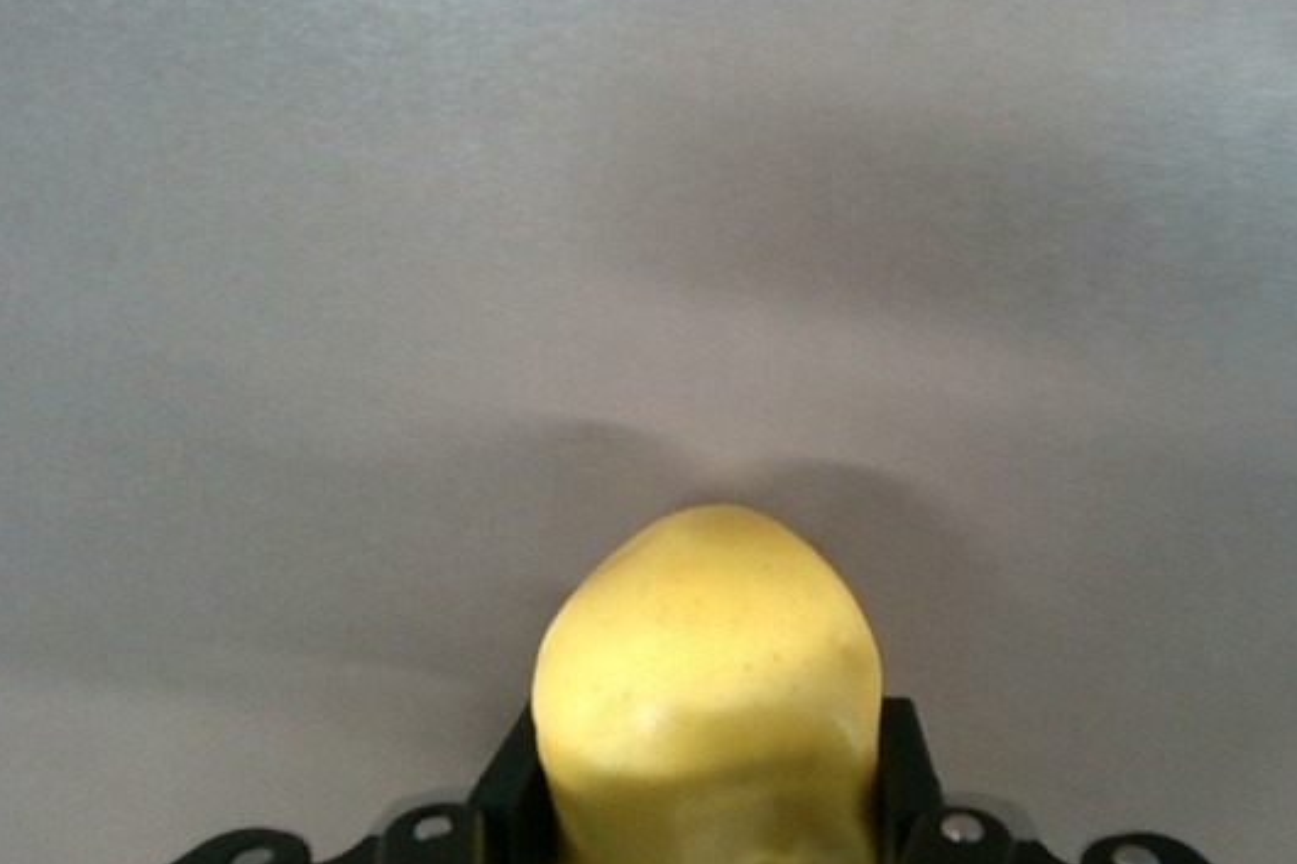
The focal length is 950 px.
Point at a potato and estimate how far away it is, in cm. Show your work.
Pixel: (703, 762)
Edges: (539, 755), (877, 755)
Apparent span = 877 - 539 = 338 px
Physical span ≈ 4.7 cm
Depth = focal length * physical span / apparent span = 950 * 4.7 / 338 = 13.2 cm
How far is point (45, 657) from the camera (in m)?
0.176
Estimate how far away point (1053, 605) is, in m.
0.170
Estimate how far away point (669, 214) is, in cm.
14.7
